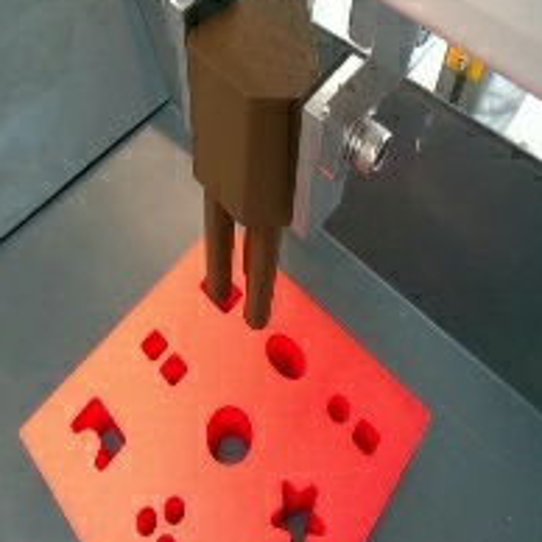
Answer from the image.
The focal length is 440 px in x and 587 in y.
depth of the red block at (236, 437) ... 37.2 cm.
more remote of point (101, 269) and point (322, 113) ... Point (101, 269).
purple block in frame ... No.
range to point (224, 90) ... 11.8 cm.
